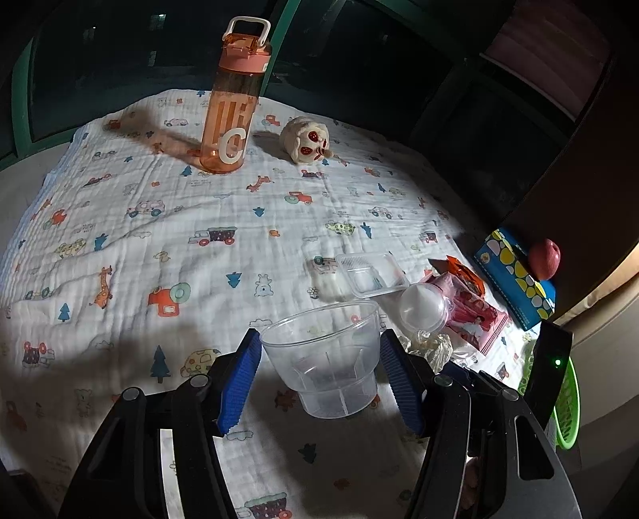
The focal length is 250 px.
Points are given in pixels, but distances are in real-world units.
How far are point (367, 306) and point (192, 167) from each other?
0.328 metres

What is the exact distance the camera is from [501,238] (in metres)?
0.398

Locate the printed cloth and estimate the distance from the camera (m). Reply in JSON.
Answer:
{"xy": [160, 224], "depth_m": 0.242}

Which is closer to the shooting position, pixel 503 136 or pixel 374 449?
pixel 374 449

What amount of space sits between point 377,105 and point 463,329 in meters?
0.685

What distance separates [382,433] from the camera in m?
0.192

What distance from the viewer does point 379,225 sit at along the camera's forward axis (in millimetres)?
395

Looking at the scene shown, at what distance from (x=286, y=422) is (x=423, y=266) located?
30.7 cm

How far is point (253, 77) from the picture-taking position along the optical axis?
0.233 meters

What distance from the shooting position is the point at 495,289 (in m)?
0.429

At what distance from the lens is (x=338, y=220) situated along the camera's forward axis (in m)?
0.357

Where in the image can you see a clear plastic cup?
(324, 359)

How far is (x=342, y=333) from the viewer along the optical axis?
0.344 ft

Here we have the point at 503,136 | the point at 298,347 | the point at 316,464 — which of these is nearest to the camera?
the point at 298,347

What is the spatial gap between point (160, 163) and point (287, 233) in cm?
24.3

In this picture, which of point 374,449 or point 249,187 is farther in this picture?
point 249,187

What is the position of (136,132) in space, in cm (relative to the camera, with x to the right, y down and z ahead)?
(-36.0, -27.4, 32.6)

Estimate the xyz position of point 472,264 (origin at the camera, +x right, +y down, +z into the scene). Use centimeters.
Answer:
(32.7, -1.6, 45.0)

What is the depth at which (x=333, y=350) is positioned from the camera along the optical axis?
0.104 meters
